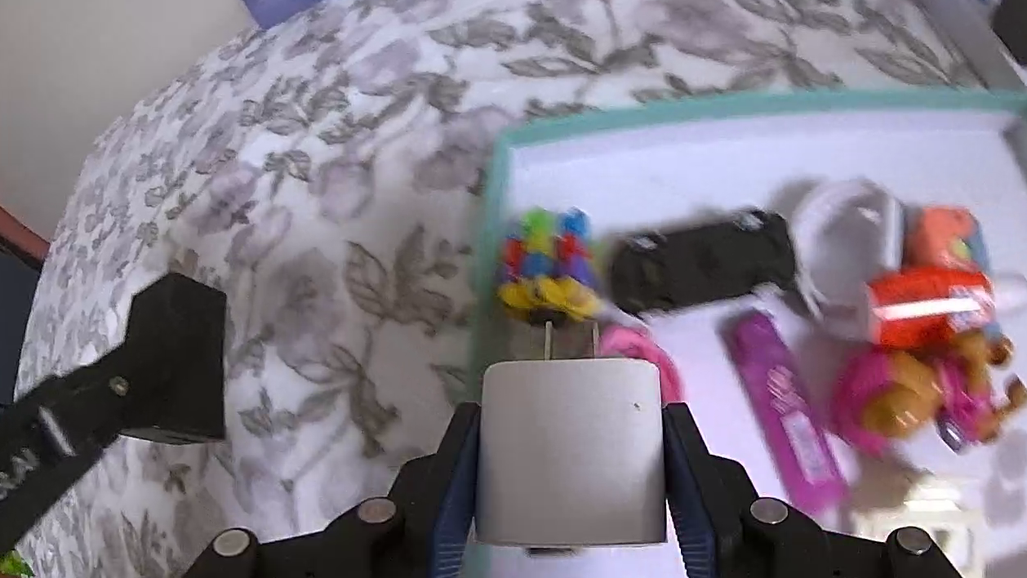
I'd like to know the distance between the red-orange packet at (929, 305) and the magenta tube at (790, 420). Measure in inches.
Roughly 2.6 in.
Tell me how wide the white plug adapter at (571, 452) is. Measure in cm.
About 3.9 cm across.
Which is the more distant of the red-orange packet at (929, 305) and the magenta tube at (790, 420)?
Farther: the magenta tube
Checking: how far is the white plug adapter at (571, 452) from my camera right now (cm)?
Roughly 10.1 cm from the viewpoint.
